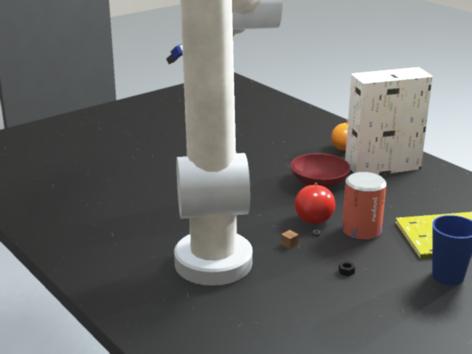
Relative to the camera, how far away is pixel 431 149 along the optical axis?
398.7cm

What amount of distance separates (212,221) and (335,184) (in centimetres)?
41.2

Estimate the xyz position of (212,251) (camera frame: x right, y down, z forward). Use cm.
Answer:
(-3.9, 12.7, 130.5)

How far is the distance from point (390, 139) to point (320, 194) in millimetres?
283

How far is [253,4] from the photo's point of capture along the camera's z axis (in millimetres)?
1373

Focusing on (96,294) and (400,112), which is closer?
(96,294)

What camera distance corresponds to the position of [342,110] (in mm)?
4463

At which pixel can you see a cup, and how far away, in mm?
(451, 248), 1268 mm

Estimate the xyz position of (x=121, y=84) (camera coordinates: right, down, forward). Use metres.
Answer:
(-0.725, -0.585, 4.858)

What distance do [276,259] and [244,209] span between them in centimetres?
15.7

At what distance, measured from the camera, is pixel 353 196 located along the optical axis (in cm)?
140.5

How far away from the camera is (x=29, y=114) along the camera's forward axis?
3307 mm

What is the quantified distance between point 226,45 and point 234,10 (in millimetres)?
195

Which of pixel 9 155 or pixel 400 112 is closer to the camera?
pixel 400 112

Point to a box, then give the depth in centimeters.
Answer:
(387, 120), 163.0 centimeters

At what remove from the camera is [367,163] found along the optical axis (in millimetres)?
1664

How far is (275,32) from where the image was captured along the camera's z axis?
5.920 metres

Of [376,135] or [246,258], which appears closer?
[246,258]

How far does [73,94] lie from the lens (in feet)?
11.168
